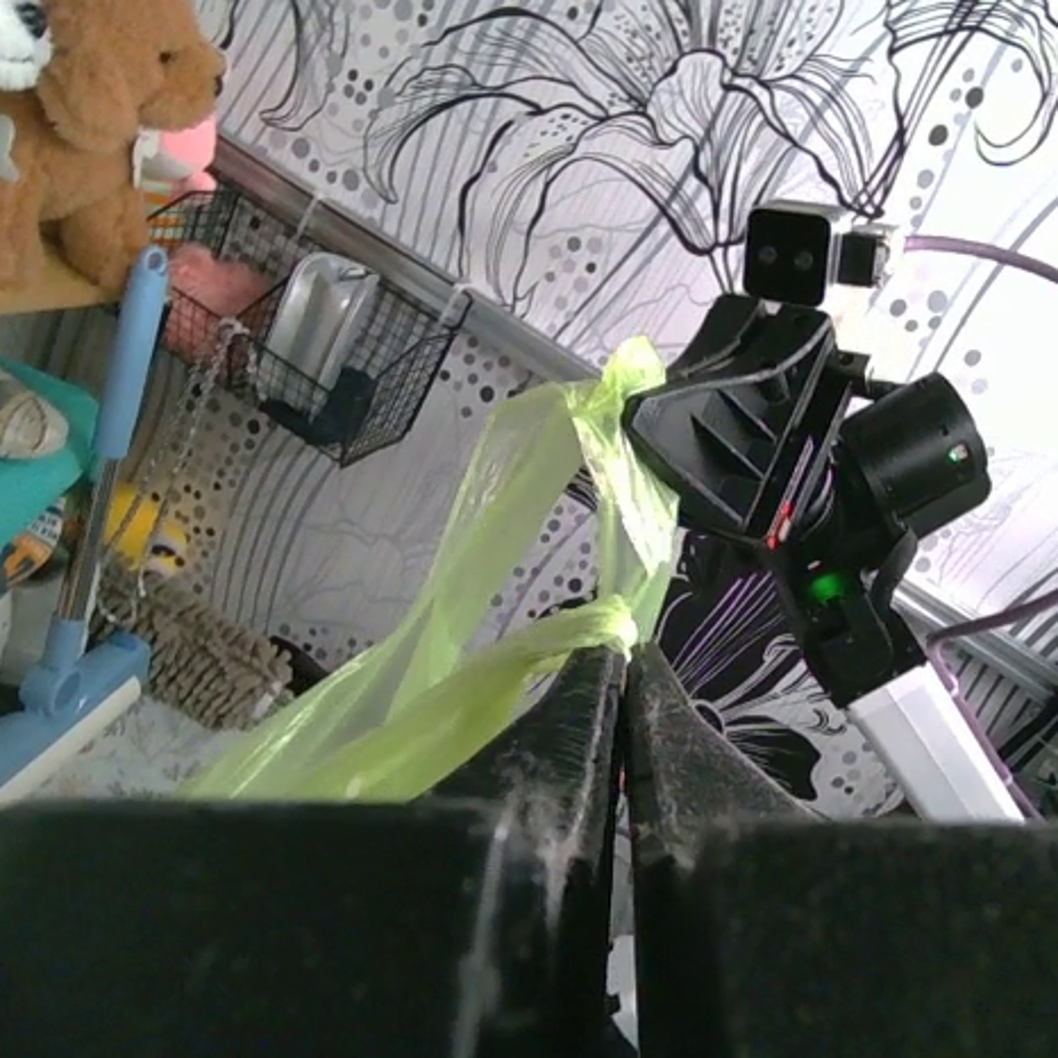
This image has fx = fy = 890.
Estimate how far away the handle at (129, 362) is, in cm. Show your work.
True size ≈ 15.5 cm
Edges: (107, 458), (156, 248)
Size in the image = √((156 - 107)² + (458 - 248)²) = 216 px
Depth = focal length × true size / size in the image = 890 × 15.5 / 216 = 63.9 cm
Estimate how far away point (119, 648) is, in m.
0.771
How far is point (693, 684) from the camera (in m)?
0.924
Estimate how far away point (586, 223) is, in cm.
79.3
